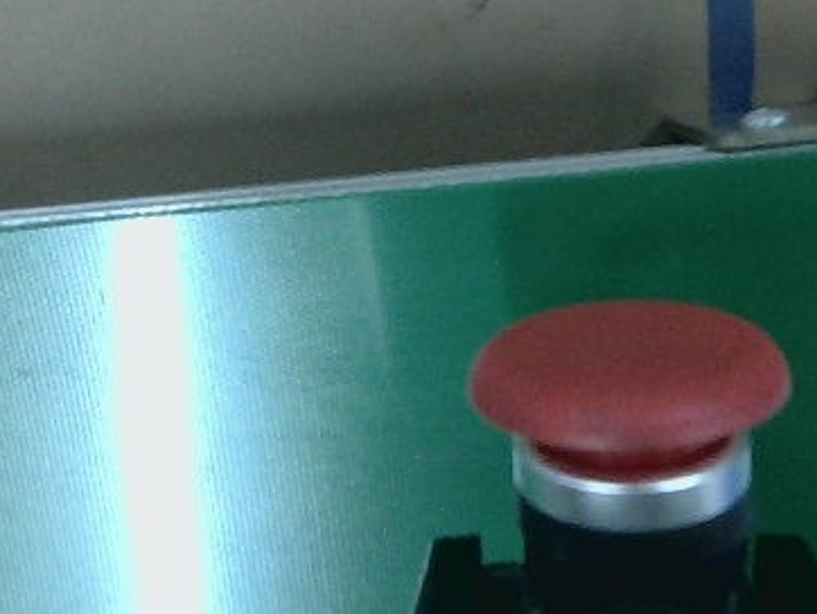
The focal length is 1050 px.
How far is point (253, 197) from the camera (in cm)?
17.2
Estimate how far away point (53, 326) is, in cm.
17.6
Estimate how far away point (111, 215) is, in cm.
17.1
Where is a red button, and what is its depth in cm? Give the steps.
Location: (628, 389)
Edges: (470, 389), (788, 389)
Size in pixels = 788 − 470 = 318 px
True size ≈ 4.2 cm
Distance from the camera = focal length × true size / size in pixels = 1050 × 4.2 / 318 = 13.9 cm
